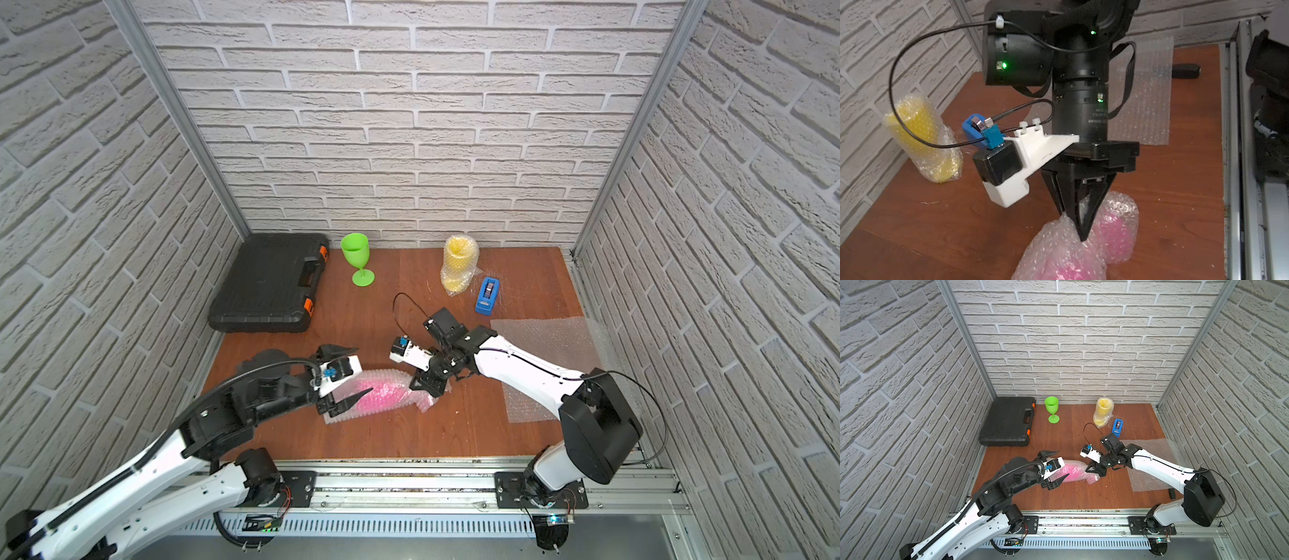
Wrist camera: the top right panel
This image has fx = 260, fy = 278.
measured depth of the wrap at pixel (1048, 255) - 0.248 meters
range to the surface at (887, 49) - 0.614 meters
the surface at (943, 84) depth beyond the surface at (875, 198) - 0.198 meters
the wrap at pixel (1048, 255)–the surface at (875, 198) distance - 0.583 meters
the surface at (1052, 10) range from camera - 0.257 meters
